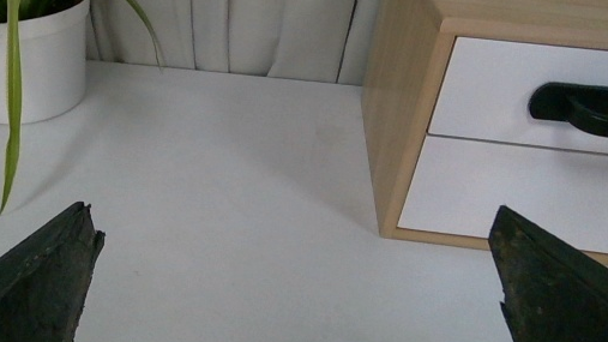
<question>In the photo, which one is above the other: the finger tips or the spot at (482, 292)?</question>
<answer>the finger tips</answer>
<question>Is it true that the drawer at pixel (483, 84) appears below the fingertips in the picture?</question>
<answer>no</answer>
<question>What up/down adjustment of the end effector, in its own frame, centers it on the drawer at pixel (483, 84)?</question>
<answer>7.4 cm down</answer>
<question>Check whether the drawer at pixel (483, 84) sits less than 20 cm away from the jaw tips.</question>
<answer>no</answer>
